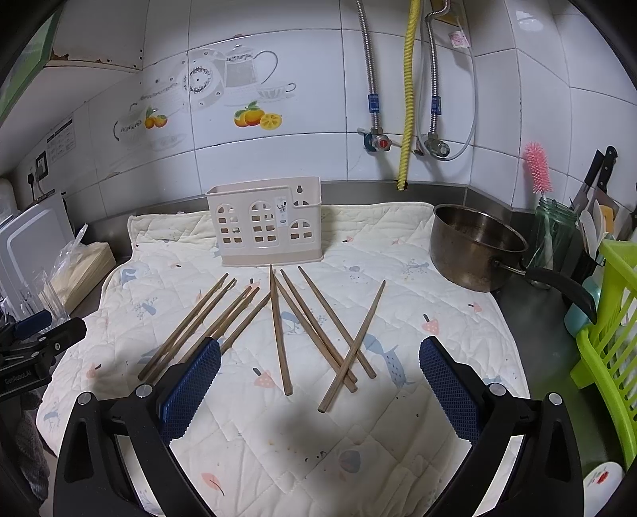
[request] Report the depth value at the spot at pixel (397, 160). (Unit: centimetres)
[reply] 48.8 centimetres
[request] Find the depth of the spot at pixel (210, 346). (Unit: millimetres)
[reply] 93 millimetres
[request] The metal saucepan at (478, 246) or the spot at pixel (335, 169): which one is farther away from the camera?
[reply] the spot at pixel (335, 169)
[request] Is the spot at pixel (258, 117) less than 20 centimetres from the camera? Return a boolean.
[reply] false
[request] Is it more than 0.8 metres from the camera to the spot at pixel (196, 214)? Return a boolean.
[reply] false
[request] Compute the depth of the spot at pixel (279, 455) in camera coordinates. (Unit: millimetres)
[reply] 168 millimetres
